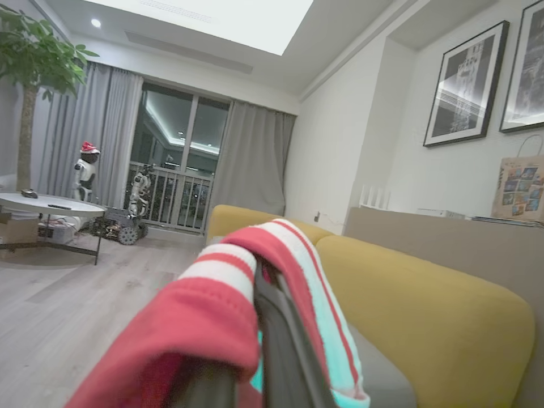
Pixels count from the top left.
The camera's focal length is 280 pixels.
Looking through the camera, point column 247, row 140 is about 13.0 feet away.
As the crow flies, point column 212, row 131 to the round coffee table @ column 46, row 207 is 8.5 feet.
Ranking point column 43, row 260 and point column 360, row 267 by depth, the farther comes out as point column 43, row 260.
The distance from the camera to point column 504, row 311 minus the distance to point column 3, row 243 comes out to -3.4 feet.
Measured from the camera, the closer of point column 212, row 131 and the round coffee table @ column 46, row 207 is the round coffee table @ column 46, row 207.
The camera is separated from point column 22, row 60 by 7.0 feet.
